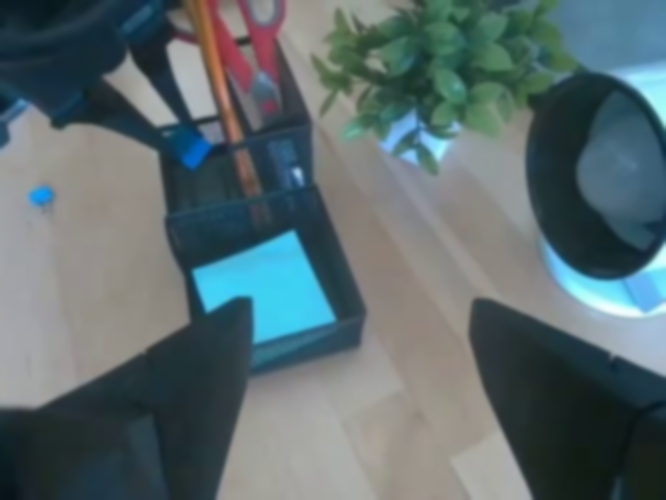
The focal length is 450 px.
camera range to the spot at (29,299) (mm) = 312
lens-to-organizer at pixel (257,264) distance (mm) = 312
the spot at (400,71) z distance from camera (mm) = 287
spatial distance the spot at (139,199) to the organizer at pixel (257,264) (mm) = 127
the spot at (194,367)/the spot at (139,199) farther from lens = spot at (139,199)
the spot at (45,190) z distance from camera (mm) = 362
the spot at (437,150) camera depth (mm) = 339
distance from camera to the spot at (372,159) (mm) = 389
